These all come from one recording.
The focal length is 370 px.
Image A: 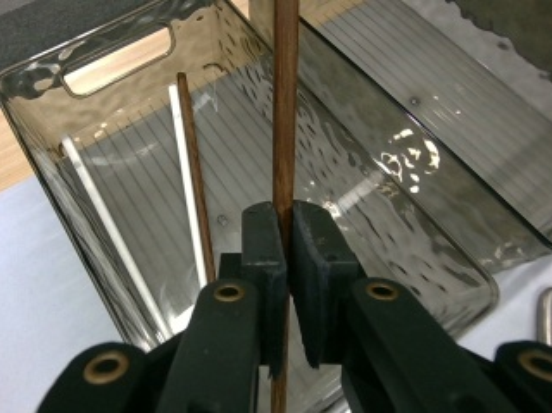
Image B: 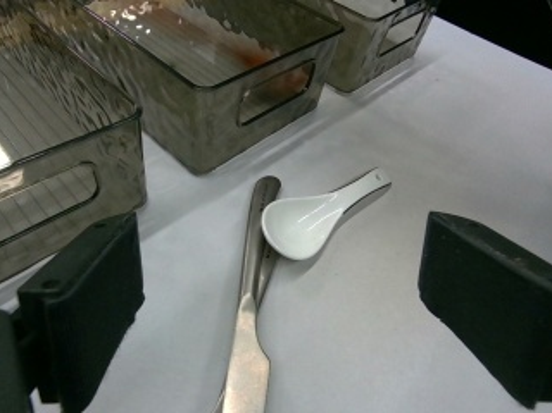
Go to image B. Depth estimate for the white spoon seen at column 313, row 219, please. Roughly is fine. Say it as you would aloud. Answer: twenty-six centimetres
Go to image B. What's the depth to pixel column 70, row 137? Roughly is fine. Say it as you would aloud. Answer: twenty-seven centimetres
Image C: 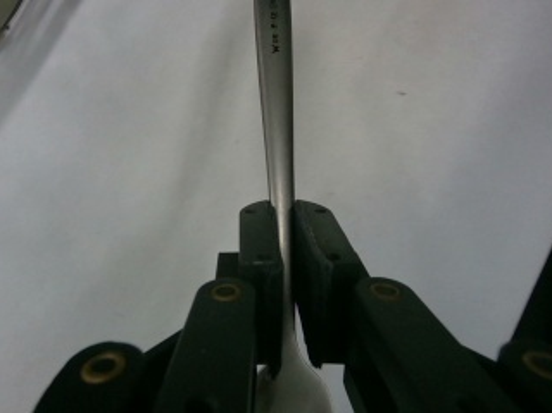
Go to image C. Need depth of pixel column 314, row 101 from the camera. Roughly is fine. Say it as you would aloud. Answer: seventeen centimetres
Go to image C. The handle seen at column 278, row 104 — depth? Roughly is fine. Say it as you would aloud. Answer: nine centimetres
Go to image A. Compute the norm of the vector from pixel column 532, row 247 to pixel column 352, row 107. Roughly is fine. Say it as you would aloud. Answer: thirteen centimetres
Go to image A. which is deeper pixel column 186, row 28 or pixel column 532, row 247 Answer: pixel column 186, row 28
